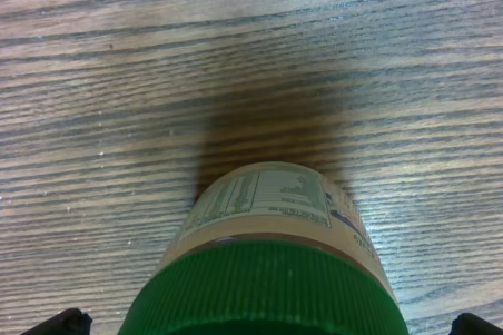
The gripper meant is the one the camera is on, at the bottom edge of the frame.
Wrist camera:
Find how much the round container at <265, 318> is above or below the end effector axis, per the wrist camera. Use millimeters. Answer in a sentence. In the gripper frame, the vertical correction needed to align with the round container at <265, 318> is 31 mm up.
